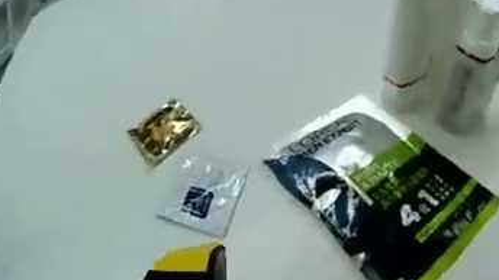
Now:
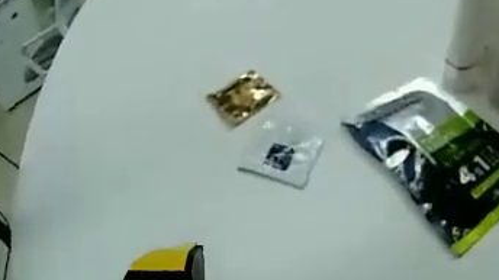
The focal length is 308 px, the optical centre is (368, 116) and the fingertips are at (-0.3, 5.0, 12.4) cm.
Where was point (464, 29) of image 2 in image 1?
[404, 40]
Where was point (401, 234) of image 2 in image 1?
out of view
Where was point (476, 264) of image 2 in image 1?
out of view
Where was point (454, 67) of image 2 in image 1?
[394, 84]
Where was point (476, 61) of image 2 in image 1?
[419, 76]
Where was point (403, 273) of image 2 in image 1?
out of view
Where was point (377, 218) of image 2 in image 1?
[305, 273]
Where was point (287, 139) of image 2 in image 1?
[206, 181]
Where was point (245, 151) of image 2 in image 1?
[163, 196]
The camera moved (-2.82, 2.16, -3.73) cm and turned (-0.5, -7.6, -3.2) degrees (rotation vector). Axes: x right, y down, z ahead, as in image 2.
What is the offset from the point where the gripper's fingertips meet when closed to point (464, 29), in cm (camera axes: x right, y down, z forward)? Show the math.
Match in image 1: (404, 40)
Lens distortion: too large to triangulate
Depth ~ 26.5 cm
Right of the camera ~ 8.8 cm
Down from the camera ~ -8.0 cm
From the fingertips = (right, down, depth) - fingertips = (8.8, -8.0, 26.5) - (-0.3, 5.0, 12.4) = (9.1, -13.0, 14.1) cm
Between the fingers? no
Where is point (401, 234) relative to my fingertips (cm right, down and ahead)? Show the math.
Match in image 1: out of view, so can't triangulate
Depth ~ 20.7 cm
Right of the camera ~ 2.3 cm
Down from the camera ~ 8.4 cm
From the fingertips = (right, down, depth) - fingertips = (2.3, 8.4, 20.7) - (-0.3, 5.0, 12.4) = (2.6, 3.4, 8.3) cm
Between the fingers? no
